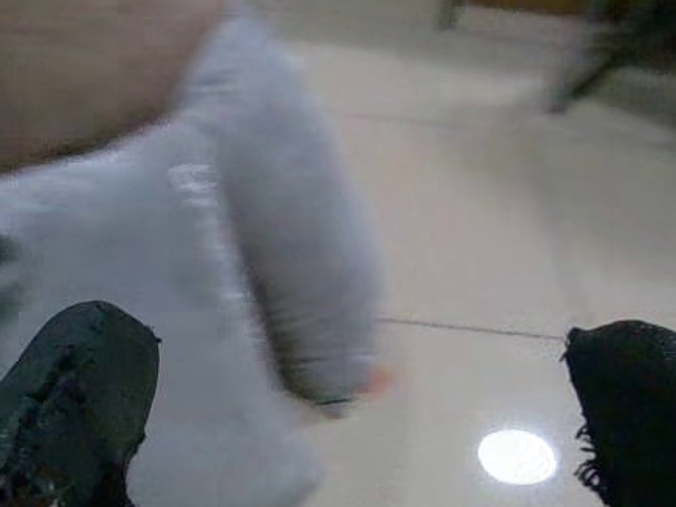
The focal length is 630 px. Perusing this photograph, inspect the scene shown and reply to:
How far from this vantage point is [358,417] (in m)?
0.721

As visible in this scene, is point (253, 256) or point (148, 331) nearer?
point (148, 331)

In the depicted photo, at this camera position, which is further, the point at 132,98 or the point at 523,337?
the point at 523,337

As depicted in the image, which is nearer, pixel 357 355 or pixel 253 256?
pixel 253 256

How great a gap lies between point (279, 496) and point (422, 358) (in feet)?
0.902

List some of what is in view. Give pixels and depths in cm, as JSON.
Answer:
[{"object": "pillows", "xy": [208, 303], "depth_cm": 48.6}]

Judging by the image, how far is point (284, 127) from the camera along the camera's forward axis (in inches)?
22.92

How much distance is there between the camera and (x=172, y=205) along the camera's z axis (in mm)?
462

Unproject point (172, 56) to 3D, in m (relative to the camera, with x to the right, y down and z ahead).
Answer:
(-0.149, -0.177, 0.572)

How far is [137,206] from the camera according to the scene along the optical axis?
427 millimetres

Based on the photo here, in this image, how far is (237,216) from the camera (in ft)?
1.743

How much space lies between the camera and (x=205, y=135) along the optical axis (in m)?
0.501

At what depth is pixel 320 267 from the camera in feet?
2.031

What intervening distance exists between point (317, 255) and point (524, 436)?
1.096 ft

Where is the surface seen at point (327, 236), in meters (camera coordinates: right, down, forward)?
(-0.010, -0.016, 0.628)

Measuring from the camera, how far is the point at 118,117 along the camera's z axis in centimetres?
52.4

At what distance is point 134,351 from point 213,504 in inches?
18.93
